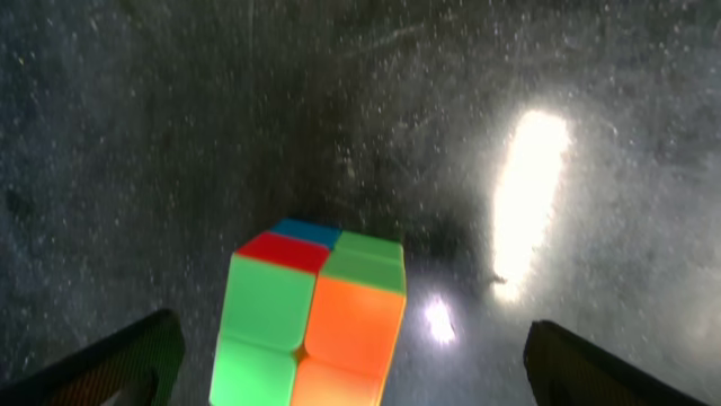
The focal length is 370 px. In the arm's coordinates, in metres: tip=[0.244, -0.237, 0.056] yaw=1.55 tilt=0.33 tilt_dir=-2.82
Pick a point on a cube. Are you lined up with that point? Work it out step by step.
Cube: at (313, 319)
Where the gripper would land: (362, 307)
Offset right in the image ≈ -0.015 m
Offset up in the image ≈ -0.004 m
Image right, in the arm's axes = (cos(yaw), sin(yaw)) = (cos(1.55), sin(1.55)) = (0.021, 1.000)
Image up, in the arm's axes = (-sin(yaw), cos(yaw)) = (-1.000, 0.021)
Move = offset right × image right + offset up × image up = -0.015 × (0.021, 1.000) + (-0.004) × (-1.000, 0.021) = (0.004, -0.015) m
New position = tip + move = (0.244, -0.237) + (0.004, -0.015) = (0.248, -0.252) m
Distance to move = √(0.004² + (-0.015)²) = 0.016 m
Lined up (within 0.02 m)? 0.016 < 0.02, so yes
